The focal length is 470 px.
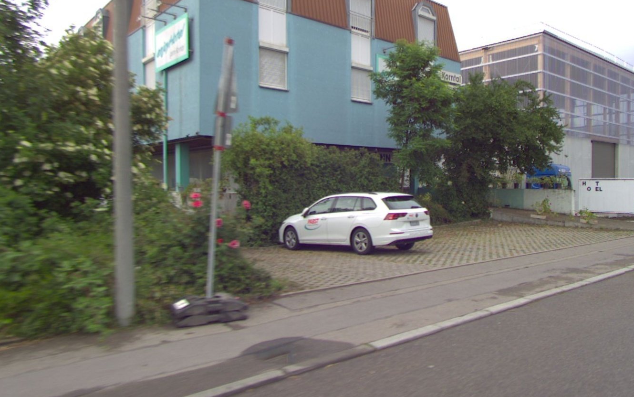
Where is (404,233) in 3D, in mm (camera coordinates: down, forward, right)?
(742, 10534, 1966)

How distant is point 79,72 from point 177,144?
9.28 m

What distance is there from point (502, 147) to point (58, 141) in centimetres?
1861

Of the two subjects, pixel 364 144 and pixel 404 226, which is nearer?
pixel 404 226

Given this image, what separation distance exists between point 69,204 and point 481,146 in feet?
52.3

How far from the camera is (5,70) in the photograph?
8127mm

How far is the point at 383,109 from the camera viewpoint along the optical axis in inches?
859

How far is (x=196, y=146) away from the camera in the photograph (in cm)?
2067

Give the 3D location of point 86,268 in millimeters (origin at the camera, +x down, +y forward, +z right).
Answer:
(750, 5386, -2569)

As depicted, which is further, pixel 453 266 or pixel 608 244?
pixel 608 244

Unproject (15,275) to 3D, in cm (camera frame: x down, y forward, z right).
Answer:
(75, 494, -308)

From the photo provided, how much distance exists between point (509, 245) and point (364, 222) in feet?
13.4

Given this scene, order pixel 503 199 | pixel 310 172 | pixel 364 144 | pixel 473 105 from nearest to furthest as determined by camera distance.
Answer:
pixel 310 172 < pixel 473 105 < pixel 364 144 < pixel 503 199

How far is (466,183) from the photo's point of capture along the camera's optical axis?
19914mm

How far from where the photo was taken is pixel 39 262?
16.6 feet

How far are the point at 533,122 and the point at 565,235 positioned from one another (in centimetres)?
641

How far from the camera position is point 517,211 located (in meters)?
21.1

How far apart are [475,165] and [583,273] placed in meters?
11.5

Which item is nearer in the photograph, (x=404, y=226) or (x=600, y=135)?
(x=404, y=226)

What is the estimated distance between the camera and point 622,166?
41744 millimetres

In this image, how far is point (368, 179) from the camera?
1701 centimetres

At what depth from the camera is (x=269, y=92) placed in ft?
58.4

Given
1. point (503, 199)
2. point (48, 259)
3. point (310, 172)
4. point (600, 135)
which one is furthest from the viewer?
point (600, 135)
